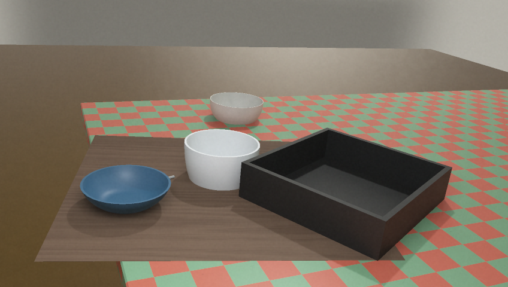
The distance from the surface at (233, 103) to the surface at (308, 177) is 0.356 meters.
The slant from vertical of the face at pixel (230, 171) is 7 degrees.
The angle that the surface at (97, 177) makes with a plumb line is 29 degrees.
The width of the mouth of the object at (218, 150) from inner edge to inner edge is 0.109 meters.
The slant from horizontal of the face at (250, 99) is 85 degrees.
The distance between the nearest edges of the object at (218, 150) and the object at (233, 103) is 0.181 meters.
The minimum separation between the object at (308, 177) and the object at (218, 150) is 0.006 meters.
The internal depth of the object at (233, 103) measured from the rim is 0.033 meters.
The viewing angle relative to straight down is 69 degrees.
